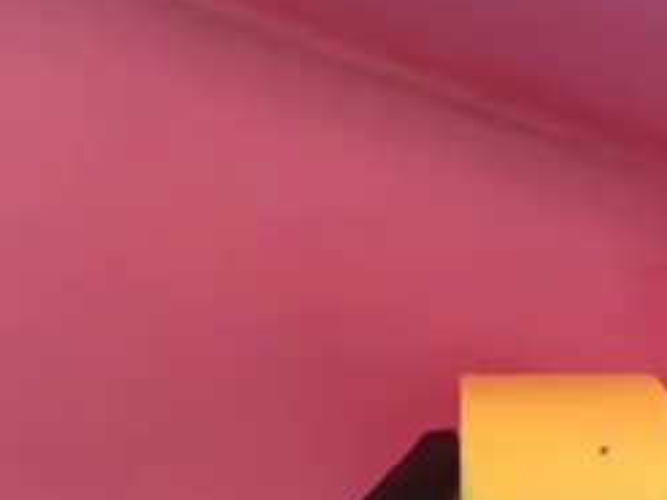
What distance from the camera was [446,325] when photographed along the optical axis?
136 mm

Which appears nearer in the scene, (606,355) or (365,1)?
(365,1)

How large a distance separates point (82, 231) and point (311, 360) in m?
0.037

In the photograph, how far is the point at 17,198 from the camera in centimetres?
12.5

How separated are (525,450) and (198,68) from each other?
70 millimetres

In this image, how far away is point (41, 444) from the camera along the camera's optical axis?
12.7 cm

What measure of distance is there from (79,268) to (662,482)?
3.24 inches

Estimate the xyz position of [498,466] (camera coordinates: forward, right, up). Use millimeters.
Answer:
(92, 18, -23)

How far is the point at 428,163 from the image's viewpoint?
135 mm

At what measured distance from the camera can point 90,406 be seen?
5.05 inches

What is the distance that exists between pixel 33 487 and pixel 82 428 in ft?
0.034

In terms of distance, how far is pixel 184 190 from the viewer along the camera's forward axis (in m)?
0.129

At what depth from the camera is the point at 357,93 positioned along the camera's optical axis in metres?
0.133

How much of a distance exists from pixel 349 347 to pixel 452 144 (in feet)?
0.114

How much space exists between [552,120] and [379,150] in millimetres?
28

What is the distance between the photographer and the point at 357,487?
136 mm

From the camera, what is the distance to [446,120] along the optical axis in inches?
5.31

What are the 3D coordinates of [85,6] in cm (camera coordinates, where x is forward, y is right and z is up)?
(12.5, -3.2, 3.2)

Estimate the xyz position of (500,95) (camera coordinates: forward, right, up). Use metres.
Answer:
(0.135, 0.026, 0.024)
